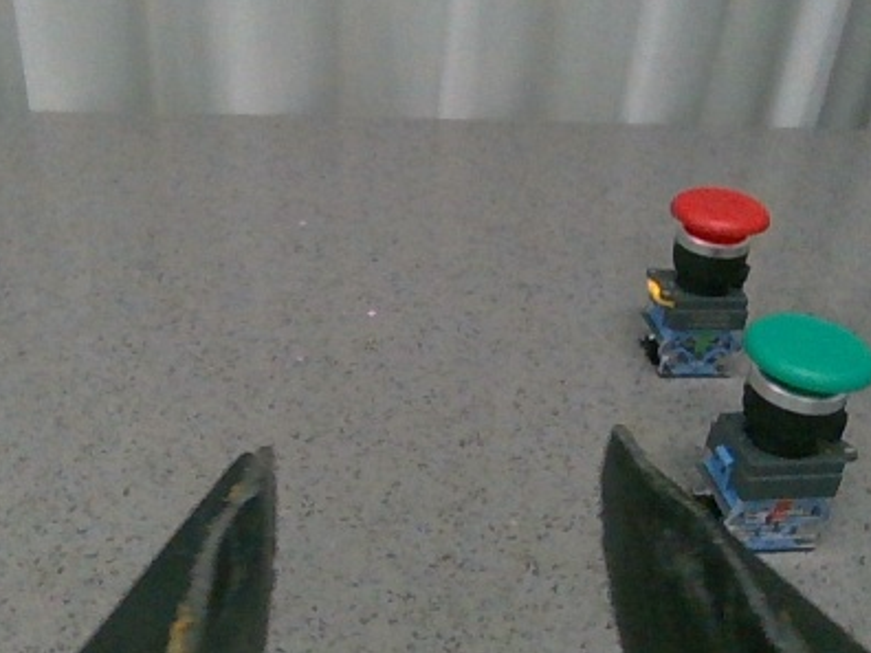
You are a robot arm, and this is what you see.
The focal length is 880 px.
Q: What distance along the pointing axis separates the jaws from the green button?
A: 138 millimeters
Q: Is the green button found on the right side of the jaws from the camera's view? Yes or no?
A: yes
